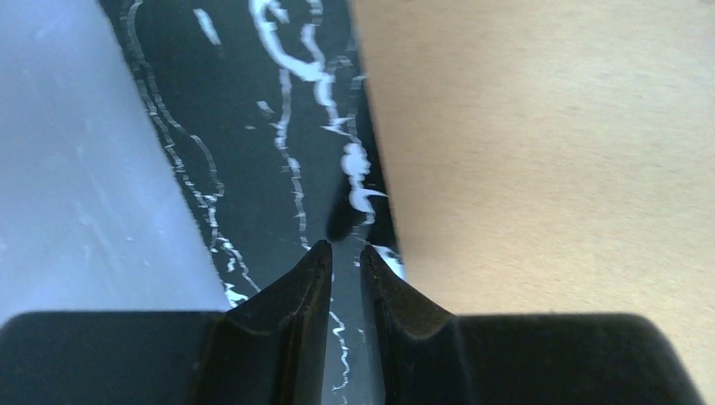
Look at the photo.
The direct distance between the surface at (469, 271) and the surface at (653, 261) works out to 2.3 inches.
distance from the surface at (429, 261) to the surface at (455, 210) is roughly 1.1 inches
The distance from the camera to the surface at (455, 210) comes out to 4.9 inches.
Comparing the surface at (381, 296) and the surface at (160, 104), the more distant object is the surface at (160, 104).
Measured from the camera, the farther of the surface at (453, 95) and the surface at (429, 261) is the surface at (429, 261).
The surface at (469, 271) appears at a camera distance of 5.6 inches.
